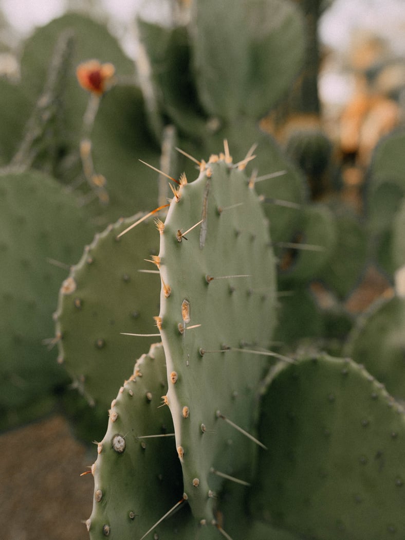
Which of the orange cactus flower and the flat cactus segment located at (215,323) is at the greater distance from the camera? The orange cactus flower is the farther one.
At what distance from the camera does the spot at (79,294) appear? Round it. Around 20 inches.
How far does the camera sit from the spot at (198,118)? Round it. Looks like 32 inches.
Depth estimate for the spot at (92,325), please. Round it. It's roughly 20 inches from the lens.
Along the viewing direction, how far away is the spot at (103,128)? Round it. Maybe 29 inches.
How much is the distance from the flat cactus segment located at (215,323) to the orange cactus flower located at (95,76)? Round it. Best guess: 14 inches.
